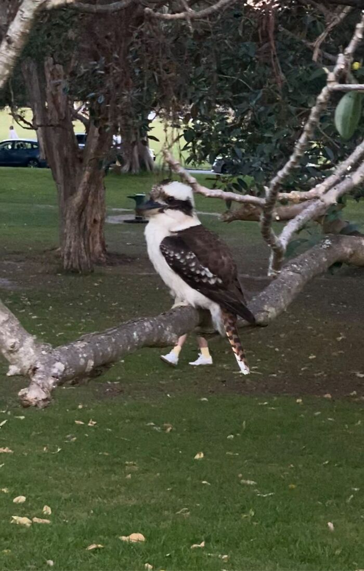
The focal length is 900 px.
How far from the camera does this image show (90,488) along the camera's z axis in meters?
5.65

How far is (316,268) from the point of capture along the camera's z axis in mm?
4578

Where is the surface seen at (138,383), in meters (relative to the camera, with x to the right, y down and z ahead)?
(-0.41, 0.92, 8.45)

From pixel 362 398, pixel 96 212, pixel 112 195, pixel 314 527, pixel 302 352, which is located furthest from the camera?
pixel 112 195

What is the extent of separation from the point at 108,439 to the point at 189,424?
78 cm

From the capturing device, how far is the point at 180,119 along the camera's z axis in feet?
24.8

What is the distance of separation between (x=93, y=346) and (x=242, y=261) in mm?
13669

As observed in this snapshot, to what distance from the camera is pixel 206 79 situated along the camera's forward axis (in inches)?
303

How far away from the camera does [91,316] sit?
37.0ft

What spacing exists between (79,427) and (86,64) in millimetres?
3403

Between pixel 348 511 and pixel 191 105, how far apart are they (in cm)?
384

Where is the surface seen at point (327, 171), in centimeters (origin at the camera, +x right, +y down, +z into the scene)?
(109, -85, 675)

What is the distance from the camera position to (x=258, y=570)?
175 inches

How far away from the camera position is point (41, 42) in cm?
988

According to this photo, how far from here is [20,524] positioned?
496 cm

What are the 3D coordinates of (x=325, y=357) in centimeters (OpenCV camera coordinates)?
(156, 78, 979)

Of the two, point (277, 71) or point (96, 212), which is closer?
point (277, 71)

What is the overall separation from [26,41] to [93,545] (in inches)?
102

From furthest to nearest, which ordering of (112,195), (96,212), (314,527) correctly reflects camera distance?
(112,195), (96,212), (314,527)

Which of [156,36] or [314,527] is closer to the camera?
[314,527]

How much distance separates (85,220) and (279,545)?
33.5 ft

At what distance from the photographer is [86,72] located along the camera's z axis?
324 inches

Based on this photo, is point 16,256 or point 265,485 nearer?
point 265,485
